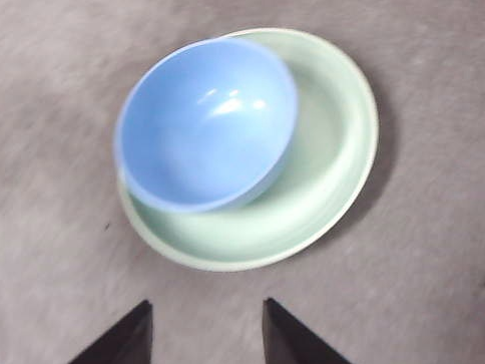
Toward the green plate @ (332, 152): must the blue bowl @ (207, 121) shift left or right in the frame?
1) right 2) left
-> 1
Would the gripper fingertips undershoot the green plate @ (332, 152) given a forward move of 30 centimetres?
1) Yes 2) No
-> 2
